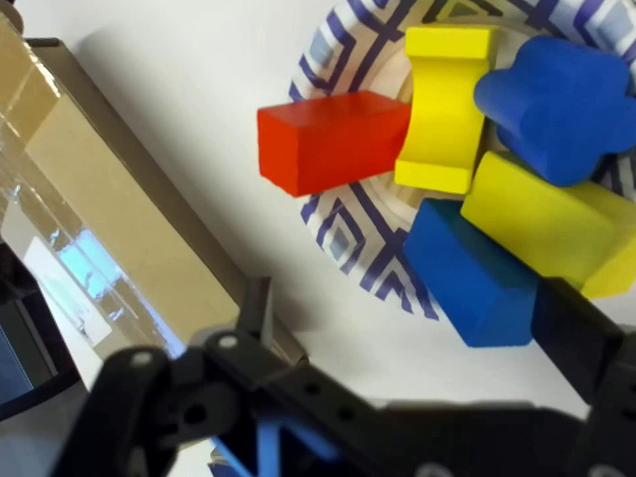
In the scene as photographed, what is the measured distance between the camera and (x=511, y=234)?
0.177 meters

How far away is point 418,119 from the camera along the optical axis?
19.2 cm

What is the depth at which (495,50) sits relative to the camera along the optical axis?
17.5 centimetres

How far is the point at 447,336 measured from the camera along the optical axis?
0.266 metres

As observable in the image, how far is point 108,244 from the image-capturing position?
0.258 metres

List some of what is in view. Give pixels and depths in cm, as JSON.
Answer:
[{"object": "bowl", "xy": [344, 239], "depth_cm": 23.2}]

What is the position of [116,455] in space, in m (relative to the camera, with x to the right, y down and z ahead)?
(-0.033, 0.036, 0.080)

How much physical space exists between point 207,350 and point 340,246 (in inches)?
5.02

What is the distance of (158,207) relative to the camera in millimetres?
241

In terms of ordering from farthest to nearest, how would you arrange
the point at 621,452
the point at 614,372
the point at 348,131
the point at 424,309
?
1. the point at 424,309
2. the point at 348,131
3. the point at 614,372
4. the point at 621,452

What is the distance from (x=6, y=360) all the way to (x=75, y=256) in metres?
2.509

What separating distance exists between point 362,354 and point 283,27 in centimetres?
18.9

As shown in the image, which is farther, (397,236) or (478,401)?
(478,401)

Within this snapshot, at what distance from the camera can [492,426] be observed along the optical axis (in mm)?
91

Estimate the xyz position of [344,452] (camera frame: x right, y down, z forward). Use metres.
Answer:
(0.004, 0.034, 0.076)

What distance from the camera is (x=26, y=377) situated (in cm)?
212.7

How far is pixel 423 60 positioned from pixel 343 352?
0.604ft

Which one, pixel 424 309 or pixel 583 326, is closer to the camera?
pixel 583 326
